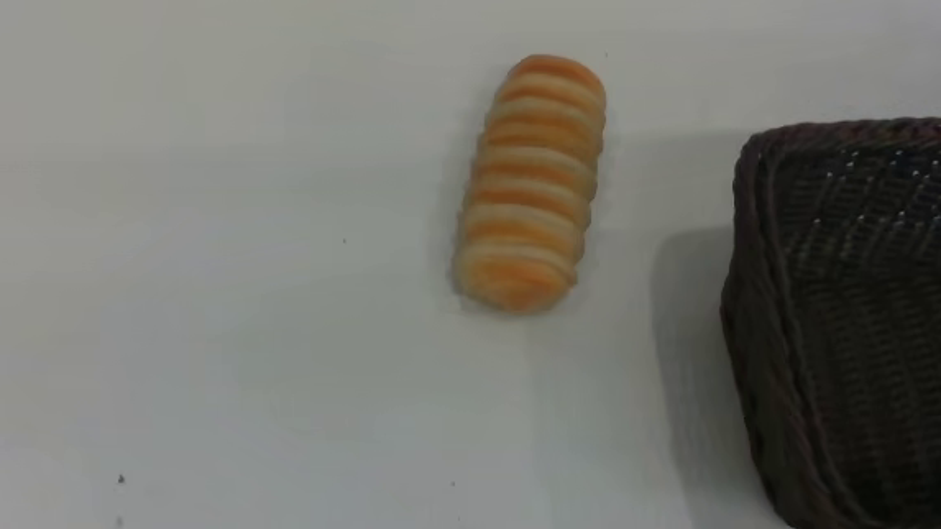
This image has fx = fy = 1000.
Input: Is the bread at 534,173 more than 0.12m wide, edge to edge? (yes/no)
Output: no
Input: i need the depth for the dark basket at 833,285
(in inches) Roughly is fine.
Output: 21
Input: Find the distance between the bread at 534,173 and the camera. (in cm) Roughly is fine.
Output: 51
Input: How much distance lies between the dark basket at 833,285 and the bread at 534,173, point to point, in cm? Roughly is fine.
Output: 17
